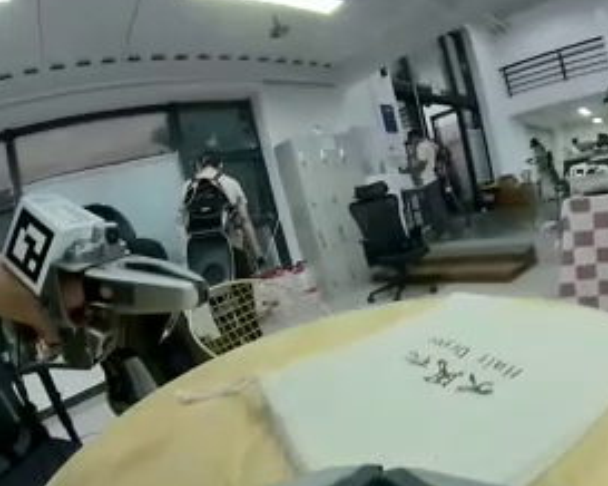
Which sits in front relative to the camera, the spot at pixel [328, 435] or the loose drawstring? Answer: spot at pixel [328, 435]
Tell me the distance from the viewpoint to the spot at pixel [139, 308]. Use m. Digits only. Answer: 0.289
